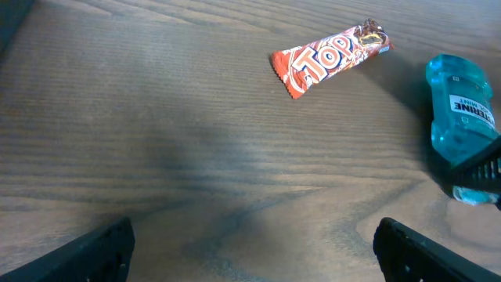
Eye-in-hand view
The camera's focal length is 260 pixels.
How far ahead of the fingertips is the candy bar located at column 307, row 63, measured along the gripper's pointing direction? roughly 18.8 centimeters
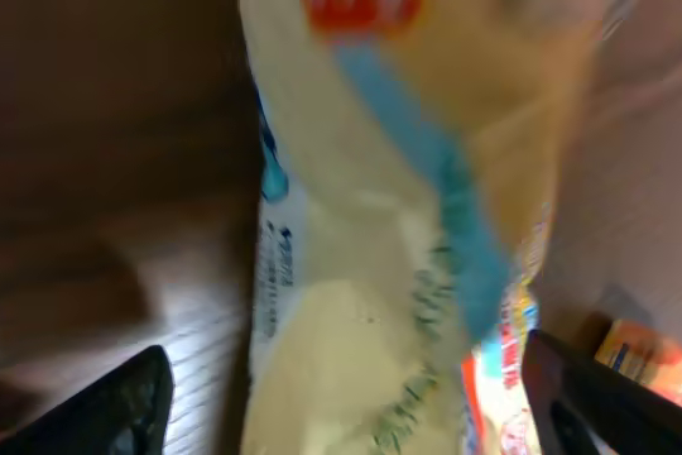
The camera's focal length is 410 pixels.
How far ahead of the fingertips is the snack bag located at column 638, row 353, measured along the gripper's pointing direction? roughly 6.8 centimeters
